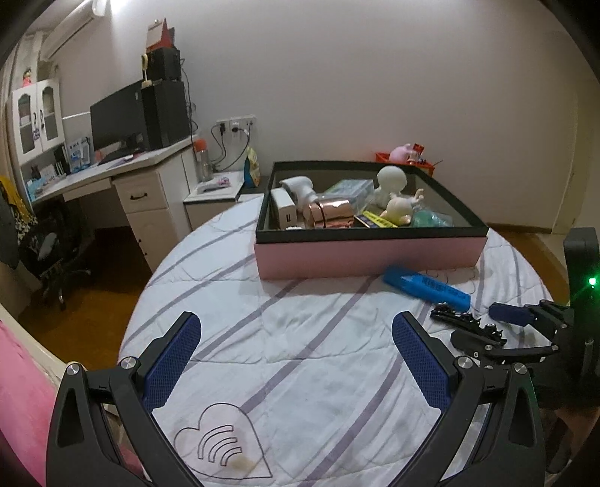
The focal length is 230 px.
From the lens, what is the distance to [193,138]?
3.829 feet

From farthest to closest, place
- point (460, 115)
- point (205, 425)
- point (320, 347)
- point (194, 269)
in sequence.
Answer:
point (460, 115), point (194, 269), point (320, 347), point (205, 425)

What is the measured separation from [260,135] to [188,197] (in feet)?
1.86

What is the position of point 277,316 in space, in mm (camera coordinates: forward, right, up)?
(200, -15, -63)

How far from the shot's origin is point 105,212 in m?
1.60

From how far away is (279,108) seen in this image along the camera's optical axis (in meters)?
1.17

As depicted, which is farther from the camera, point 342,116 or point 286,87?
point 342,116

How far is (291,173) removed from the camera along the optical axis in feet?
1.32

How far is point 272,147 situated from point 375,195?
1.12 m

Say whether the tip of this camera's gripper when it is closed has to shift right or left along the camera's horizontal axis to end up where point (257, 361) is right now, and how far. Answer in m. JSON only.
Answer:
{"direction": "left", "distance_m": 0.028}

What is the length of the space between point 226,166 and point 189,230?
481 millimetres

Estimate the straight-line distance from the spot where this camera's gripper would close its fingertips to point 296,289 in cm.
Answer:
9.8

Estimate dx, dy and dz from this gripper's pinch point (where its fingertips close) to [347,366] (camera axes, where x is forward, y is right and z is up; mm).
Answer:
(26, 41, -57)

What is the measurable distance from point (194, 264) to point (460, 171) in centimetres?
182.0

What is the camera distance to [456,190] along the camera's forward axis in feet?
4.65

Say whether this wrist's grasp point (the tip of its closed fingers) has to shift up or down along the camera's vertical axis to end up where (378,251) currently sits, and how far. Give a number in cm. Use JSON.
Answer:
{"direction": "up", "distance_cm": 2.9}

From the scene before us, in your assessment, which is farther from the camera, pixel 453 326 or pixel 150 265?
pixel 150 265

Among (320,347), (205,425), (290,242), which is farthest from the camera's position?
(290,242)

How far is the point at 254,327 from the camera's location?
0.19m

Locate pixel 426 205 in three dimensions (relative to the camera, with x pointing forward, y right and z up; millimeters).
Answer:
(359, 234, 74)

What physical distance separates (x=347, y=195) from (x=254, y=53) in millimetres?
1252

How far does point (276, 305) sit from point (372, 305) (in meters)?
0.09

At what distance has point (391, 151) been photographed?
3.960ft

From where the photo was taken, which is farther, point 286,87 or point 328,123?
point 328,123

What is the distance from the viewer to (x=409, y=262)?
0.23 metres

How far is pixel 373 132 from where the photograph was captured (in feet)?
4.05

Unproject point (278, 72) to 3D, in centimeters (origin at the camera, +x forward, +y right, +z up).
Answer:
(103.4, -8.9, 98.6)
